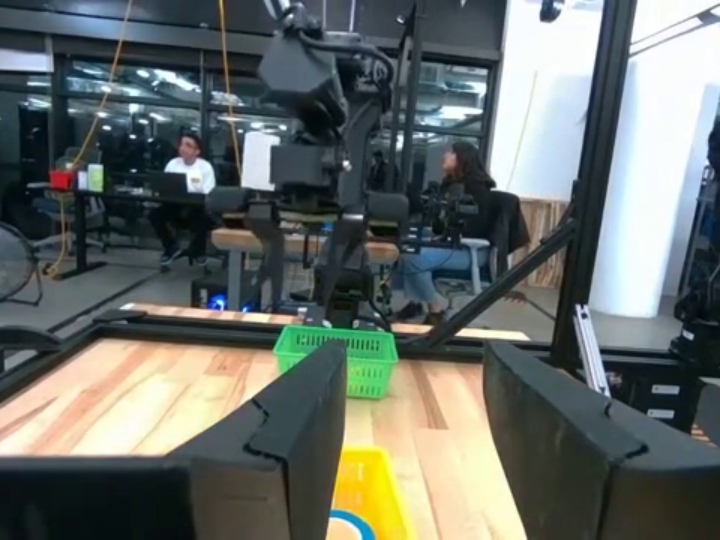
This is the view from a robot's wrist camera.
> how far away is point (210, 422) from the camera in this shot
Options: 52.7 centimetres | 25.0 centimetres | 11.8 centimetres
52.7 centimetres
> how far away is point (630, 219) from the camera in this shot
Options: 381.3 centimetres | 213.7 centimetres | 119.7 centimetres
381.3 centimetres
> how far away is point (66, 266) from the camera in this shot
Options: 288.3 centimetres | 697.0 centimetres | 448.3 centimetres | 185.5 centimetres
448.3 centimetres
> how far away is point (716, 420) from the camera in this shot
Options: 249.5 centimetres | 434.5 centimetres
249.5 centimetres
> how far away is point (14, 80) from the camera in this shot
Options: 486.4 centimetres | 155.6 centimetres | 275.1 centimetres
486.4 centimetres
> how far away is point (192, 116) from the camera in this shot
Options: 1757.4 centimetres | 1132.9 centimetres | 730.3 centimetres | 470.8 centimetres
470.8 centimetres
